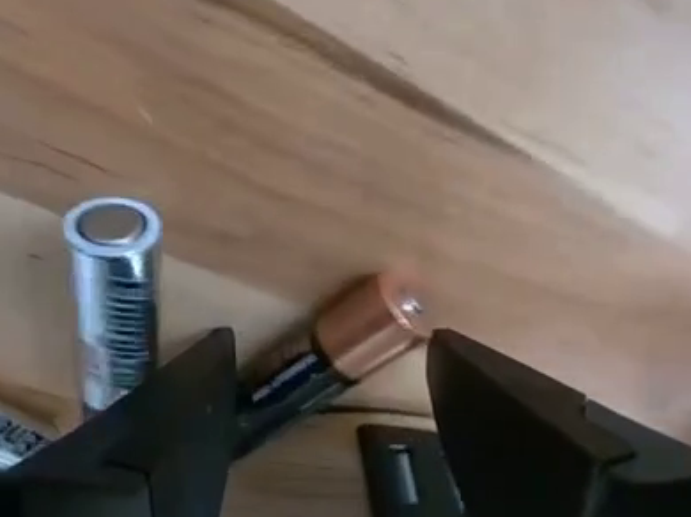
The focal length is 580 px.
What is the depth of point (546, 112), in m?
0.086
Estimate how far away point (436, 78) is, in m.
0.081
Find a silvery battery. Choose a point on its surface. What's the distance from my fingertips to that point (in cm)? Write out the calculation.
Where the fingertips would meet: pixel (340, 354), depth ≈ 10.9 cm
Silvery battery: pixel (108, 289), depth ≈ 8.6 cm
Ahead = object depth − fingertip depth = 8.6 − 10.9 = -2.3 cm
Right of the fingertips ≈ -3.7 cm
Down from the fingertips ≈ -1.4 cm
Total distance = √(ahead² + right² + down²) = √((-2.3)² + (-3.7)² + (-1.4)²) = 4.6 cm
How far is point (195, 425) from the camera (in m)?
0.072
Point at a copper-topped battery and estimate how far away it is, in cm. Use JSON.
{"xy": [328, 351], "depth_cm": 10.5}
